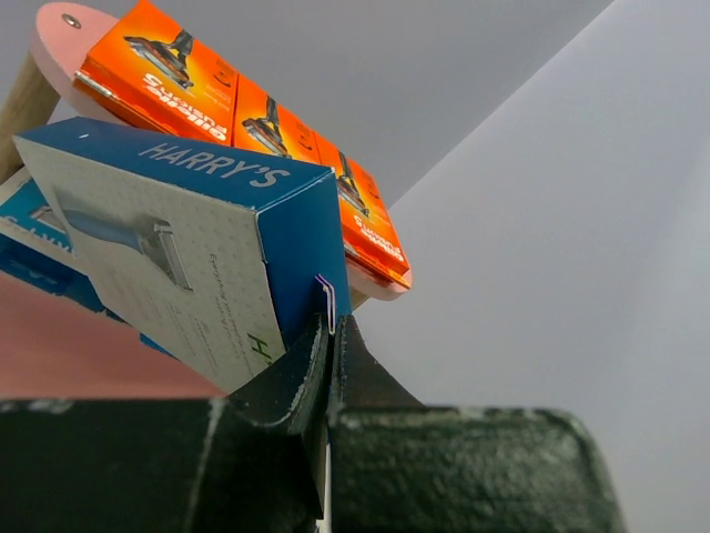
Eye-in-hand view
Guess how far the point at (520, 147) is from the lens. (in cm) Roughly 85.3 centimeters from the viewpoint.
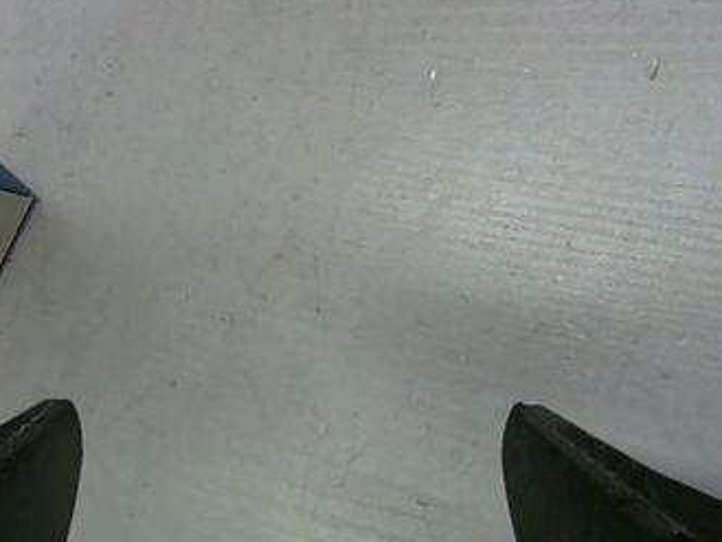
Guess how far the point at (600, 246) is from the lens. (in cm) Roughly 19.8 centimeters from the viewpoint.
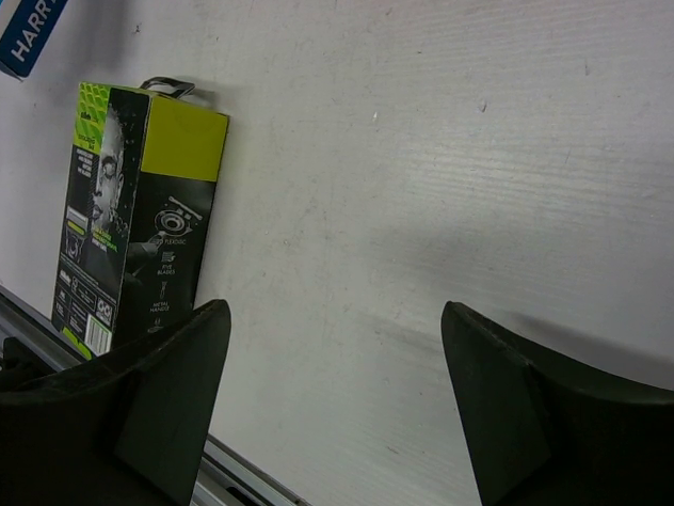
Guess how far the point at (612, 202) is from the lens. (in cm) Roughly 15.0 centimeters from the viewpoint.
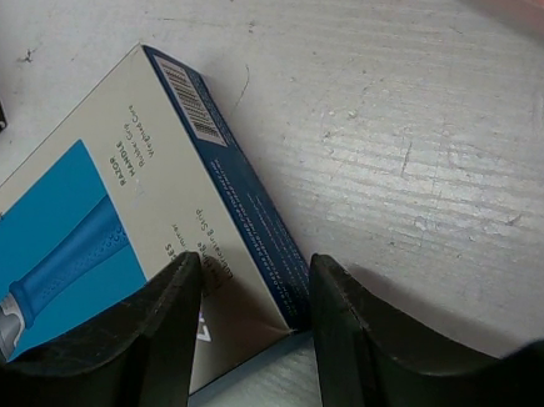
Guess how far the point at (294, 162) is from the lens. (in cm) Roughly 17.2 centimeters from the viewpoint.
